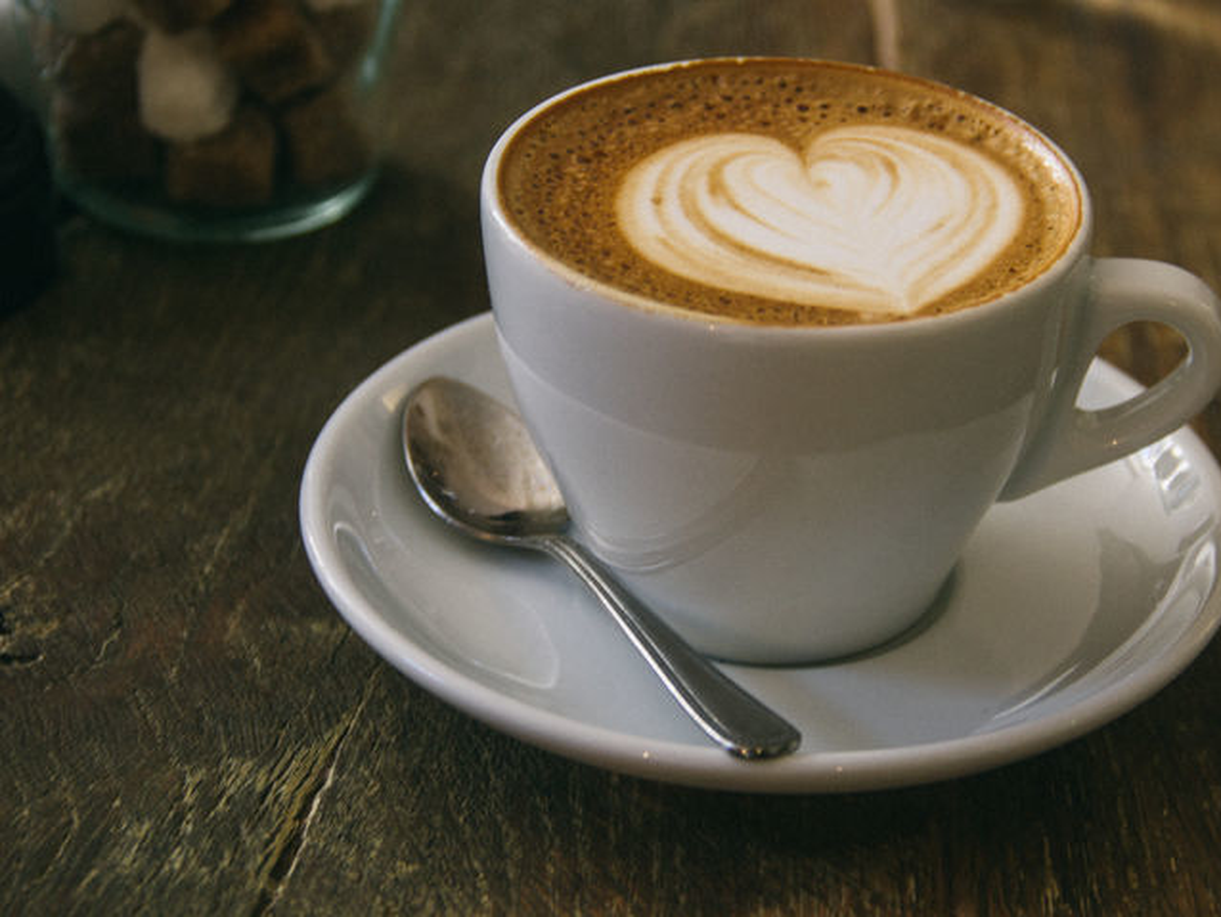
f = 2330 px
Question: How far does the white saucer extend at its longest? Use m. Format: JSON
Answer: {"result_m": 0.14}

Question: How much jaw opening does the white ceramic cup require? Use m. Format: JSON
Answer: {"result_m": 0.09}

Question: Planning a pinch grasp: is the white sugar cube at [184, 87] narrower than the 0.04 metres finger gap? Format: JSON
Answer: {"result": true}

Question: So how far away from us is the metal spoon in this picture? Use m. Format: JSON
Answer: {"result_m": 0.39}

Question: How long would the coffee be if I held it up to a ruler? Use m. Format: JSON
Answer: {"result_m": 0.09}

